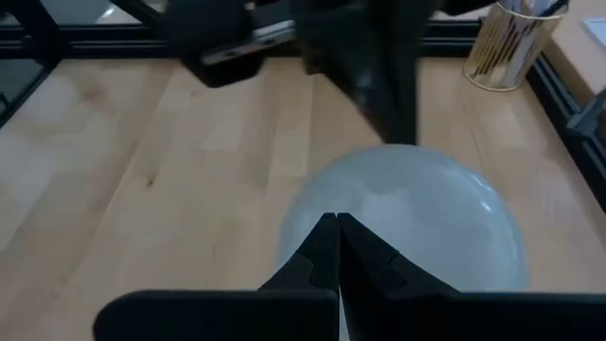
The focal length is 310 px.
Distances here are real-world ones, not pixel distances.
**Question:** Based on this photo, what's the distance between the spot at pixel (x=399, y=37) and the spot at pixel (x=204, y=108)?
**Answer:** roughly 0.33 meters

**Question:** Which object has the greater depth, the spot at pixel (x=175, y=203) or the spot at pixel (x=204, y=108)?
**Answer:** the spot at pixel (x=204, y=108)

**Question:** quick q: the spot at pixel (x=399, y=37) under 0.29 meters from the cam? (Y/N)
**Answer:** Y

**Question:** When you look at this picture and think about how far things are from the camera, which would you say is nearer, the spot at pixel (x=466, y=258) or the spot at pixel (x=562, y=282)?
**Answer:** the spot at pixel (x=466, y=258)

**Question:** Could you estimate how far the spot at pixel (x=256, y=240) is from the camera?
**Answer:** roughly 0.30 meters

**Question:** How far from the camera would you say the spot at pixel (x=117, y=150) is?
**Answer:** roughly 0.38 meters

